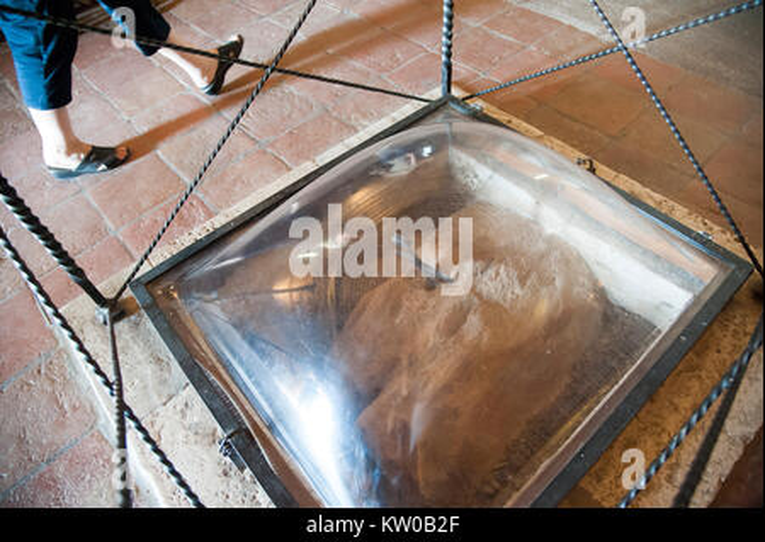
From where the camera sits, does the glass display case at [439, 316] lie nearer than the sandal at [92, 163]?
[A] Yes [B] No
A
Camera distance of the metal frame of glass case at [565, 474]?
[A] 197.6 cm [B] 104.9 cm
B
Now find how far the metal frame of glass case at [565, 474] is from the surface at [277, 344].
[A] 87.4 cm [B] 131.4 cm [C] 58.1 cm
C
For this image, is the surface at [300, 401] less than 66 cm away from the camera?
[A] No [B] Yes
A
